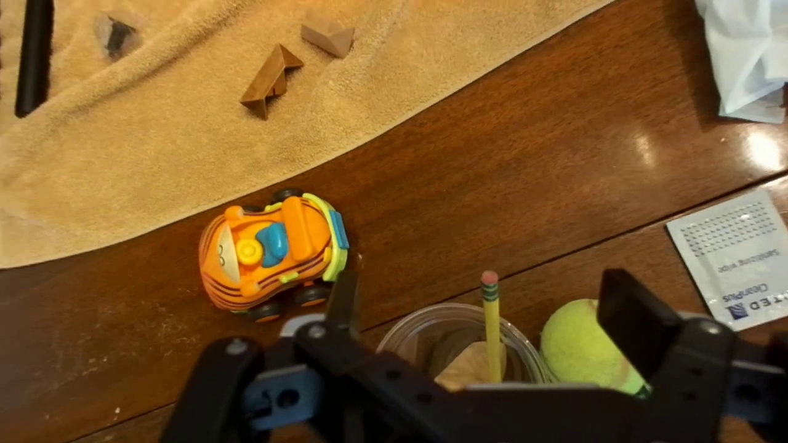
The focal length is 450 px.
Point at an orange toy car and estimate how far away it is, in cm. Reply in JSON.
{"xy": [277, 252], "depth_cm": 32.8}
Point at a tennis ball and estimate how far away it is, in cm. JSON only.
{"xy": [582, 344], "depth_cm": 25.5}
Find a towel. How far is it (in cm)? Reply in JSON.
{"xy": [153, 153], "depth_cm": 44.6}
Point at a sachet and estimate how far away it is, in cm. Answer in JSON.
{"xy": [735, 259], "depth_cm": 29.5}
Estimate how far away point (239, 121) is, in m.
0.422
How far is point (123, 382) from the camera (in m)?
0.418
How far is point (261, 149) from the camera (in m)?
0.411
